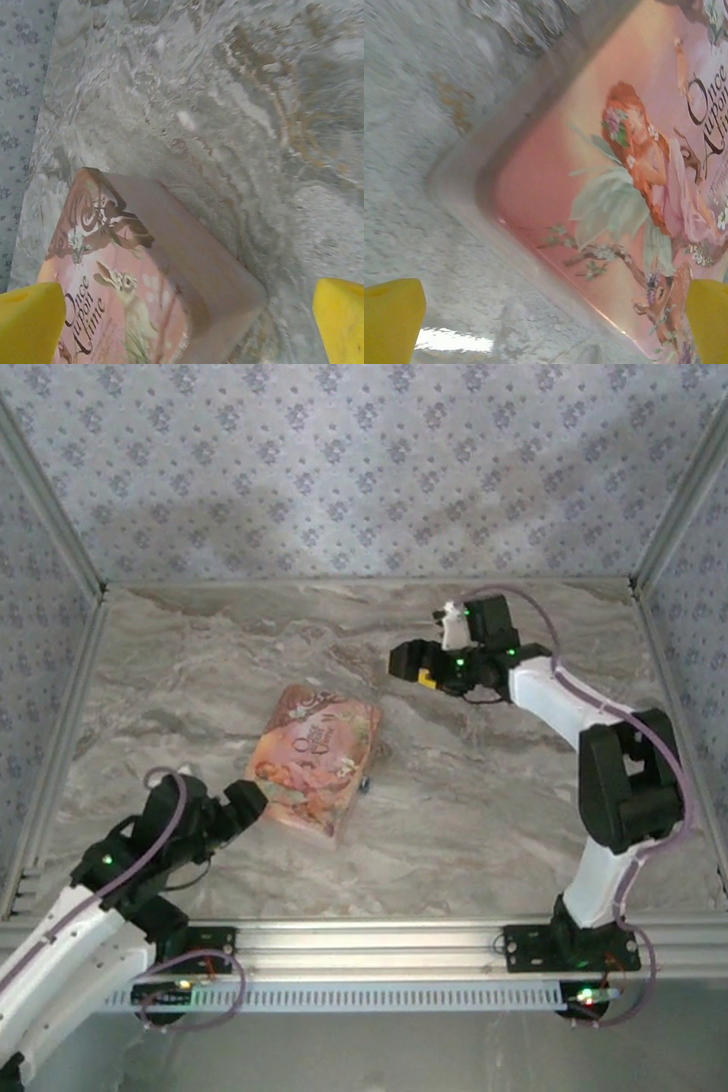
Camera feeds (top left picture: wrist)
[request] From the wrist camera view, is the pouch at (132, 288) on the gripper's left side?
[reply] yes
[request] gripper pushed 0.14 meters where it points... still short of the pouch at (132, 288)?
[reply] no
